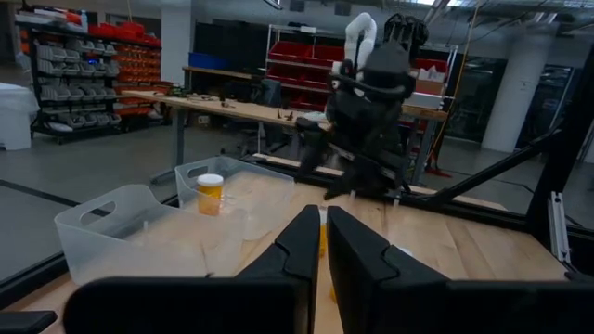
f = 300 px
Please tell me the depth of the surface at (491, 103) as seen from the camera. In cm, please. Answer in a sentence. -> The z-distance from the camera to the surface at (491, 103) is 469.1 cm.
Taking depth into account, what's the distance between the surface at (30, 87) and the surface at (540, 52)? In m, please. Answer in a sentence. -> As the crow flies, the surface at (30, 87) to the surface at (540, 52) is 6.683 m.
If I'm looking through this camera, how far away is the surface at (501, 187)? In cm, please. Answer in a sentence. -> From the lens, the surface at (501, 187) is about 371.1 cm away.
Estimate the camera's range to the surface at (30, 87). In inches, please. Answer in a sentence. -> The surface at (30, 87) appears at a camera distance of 128.2 in.
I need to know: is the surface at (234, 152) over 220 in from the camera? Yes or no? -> no
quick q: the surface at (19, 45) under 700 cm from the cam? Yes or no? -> yes
